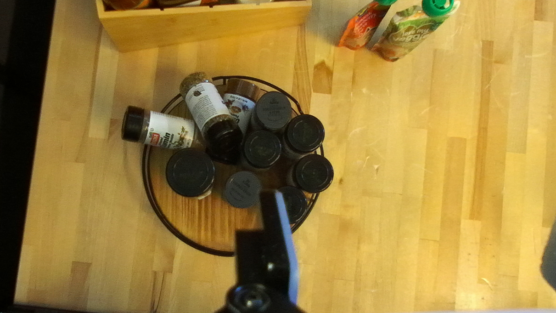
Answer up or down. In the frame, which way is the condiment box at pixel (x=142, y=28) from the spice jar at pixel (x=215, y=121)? Up.
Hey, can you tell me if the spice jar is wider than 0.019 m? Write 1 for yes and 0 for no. 1
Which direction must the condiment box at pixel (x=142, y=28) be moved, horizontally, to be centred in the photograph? Right.
